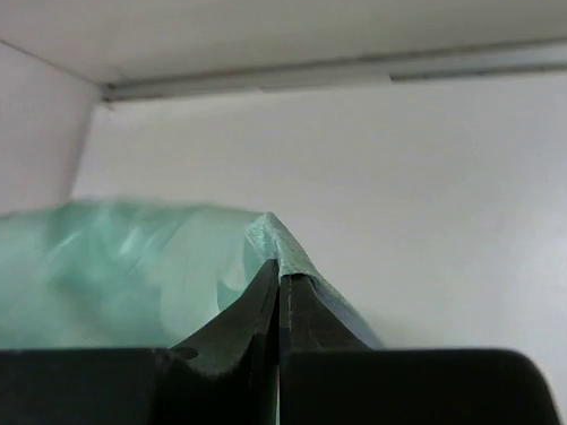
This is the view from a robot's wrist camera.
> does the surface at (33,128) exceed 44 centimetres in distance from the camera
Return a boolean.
true
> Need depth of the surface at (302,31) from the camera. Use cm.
about 53.4 centimetres
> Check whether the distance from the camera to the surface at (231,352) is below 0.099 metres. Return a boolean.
true
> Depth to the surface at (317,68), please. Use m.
about 0.563 metres
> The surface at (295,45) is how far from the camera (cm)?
about 57.0 centimetres
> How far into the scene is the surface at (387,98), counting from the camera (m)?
about 0.495 metres
